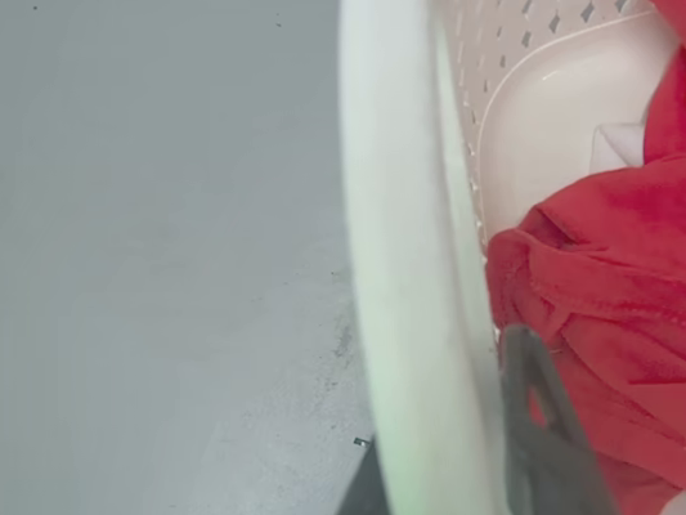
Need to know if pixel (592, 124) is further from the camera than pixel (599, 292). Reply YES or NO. YES
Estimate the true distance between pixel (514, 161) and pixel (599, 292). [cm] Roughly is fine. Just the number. 8
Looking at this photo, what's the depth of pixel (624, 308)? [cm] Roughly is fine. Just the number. 22
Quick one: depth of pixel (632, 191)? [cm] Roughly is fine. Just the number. 22
